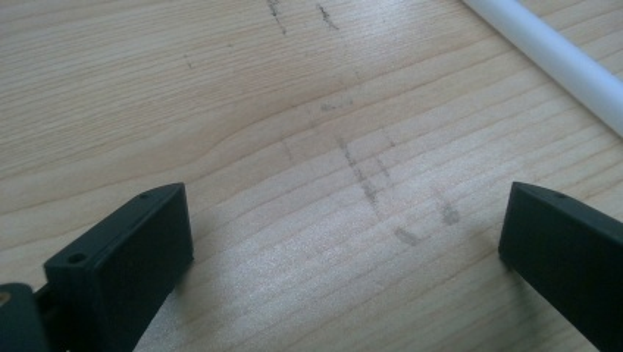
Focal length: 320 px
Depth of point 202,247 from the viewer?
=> Looks like 10.2 centimetres.
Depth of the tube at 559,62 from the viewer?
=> Looks like 13.4 centimetres.
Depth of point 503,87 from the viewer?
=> Looks like 13.0 centimetres.
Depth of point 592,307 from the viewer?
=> Looks like 6.4 centimetres.
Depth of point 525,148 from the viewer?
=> Looks like 11.8 centimetres.
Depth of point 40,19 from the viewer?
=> Looks like 14.5 centimetres.
